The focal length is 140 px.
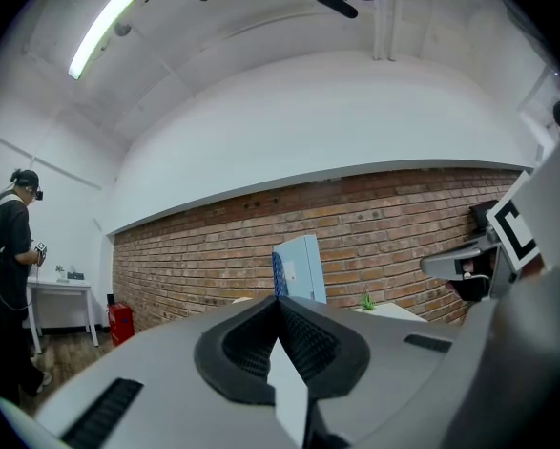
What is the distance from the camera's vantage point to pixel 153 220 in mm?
1156

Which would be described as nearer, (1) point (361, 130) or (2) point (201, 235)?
(1) point (361, 130)

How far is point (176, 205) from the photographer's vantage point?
88.2 centimetres

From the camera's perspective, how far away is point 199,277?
0.86 m

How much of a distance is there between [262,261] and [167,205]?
0.84m

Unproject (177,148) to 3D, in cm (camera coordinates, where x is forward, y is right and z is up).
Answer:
(107.1, -93.6, 70.1)

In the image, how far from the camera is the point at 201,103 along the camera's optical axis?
47.20 inches

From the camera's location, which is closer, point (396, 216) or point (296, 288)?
point (296, 288)

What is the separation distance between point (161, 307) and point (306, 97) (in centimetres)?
197.7

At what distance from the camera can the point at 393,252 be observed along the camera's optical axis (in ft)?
2.00

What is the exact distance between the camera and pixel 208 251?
889 mm

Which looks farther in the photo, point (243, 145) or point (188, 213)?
point (188, 213)

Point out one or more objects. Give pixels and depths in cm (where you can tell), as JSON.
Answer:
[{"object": "folder", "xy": [299, 267], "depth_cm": 39.0}, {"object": "person", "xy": [12, 257]}]

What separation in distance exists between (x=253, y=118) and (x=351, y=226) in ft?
3.14

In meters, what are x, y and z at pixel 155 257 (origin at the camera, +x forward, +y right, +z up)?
(1.042, -1.115, -0.296)

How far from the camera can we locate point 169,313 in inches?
34.42

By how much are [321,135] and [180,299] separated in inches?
56.35

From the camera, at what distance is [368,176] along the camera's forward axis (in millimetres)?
722
